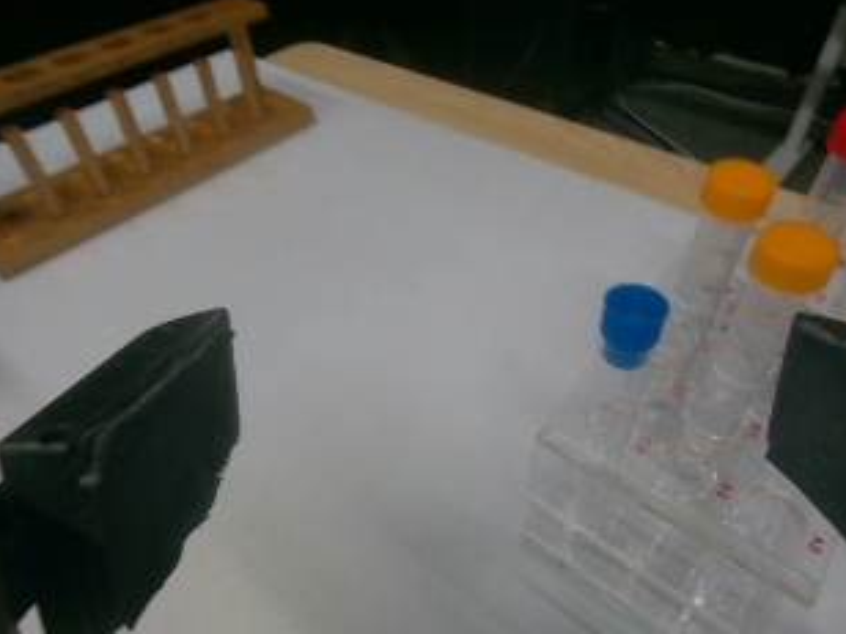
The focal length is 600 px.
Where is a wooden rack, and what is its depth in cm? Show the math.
Position in the image: (31, 223)
Endpoints: (61, 49), (133, 215)
Size in the image = sqrt((133 - 61)^2 + (215 - 49)^2) = 181 px
Real size: about 10.9 cm
Depth = focal length * real size / size in the image = 600 * 10.9 / 181 = 36.1 cm
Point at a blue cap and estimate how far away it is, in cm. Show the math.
Position in the image: (633, 300)
Endpoints: (615, 366), (641, 288)
Size in the image = sqrt((641 - 615)^2 + (366 - 288)^2) = 82 px
Real size: about 2.2 cm
Depth = focal length * real size / size in the image = 600 * 2.2 / 82 = 16.1 cm
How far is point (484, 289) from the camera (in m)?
0.329
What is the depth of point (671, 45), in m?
2.072
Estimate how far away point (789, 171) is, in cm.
148.5
